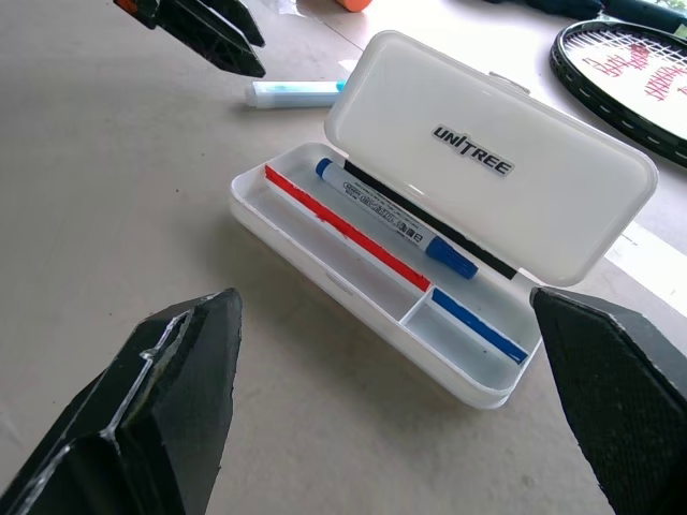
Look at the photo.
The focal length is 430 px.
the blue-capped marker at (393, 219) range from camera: 10.8 in
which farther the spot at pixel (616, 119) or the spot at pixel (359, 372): the spot at pixel (616, 119)
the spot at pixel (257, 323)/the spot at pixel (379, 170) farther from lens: the spot at pixel (379, 170)
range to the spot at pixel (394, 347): 8.5 in
